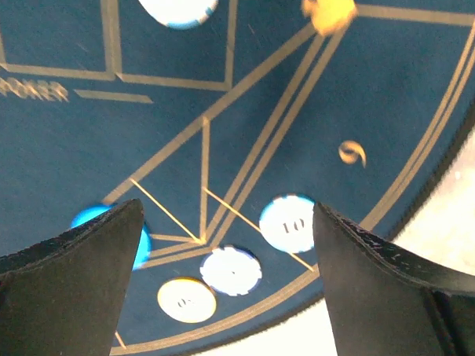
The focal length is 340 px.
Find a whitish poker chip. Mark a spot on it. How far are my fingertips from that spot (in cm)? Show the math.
Where the fingertips would meet: pixel (226, 209), depth ≈ 14.9 cm
Whitish poker chip: pixel (230, 269), depth ≈ 23.2 cm
Forward = object depth − fingertip depth = 23.2 − 14.9 = 8.3 cm
Right of the fingertips ≈ -0.1 cm
Down from the fingertips ≈ 5.1 cm
Total distance = √(forward² + right² + down²) = √(8.3² + (-0.1)² + 5.1²) = 9.7 cm
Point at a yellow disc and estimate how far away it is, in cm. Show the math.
Location: (186, 299)
Edges: (158, 290), (215, 309)
Size in the image = √((215 − 158)² + (309 − 290)²) = 60 px
True size ≈ 4.4 cm
Distance from the camera = focal length × true size ÷ size in the image = 340 × 4.4 ÷ 60 = 24.9 cm
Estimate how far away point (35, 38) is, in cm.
17.4
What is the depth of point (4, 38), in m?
0.174
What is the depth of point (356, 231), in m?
0.108
